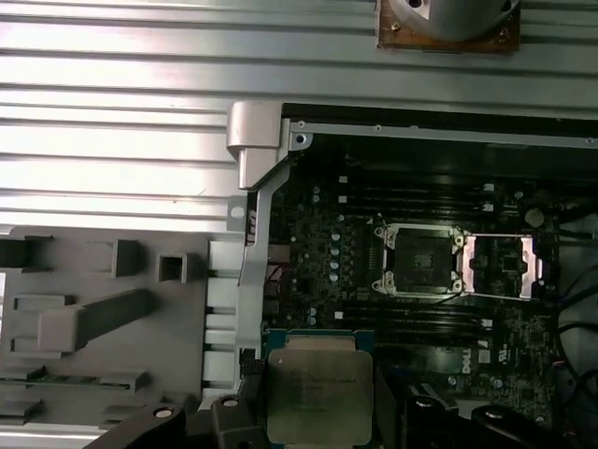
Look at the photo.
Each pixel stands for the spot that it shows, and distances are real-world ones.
A straight line from the point at (253, 279) to the point at (243, 188) would be six centimetres long.
From the point at (279, 208) to the cpu at (318, 393) it is twenty-five centimetres.
In this image, the depth of the point at (129, 210) is roughly forty-one centimetres.
The point at (279, 208) appears at a camera distance of thirty-nine centimetres.
Ranking the point at (125, 427) and the cpu at (318, 393) by depth, the farther comes out as the cpu at (318, 393).
The point at (390, 33) is at a depth of forty-one centimetres.
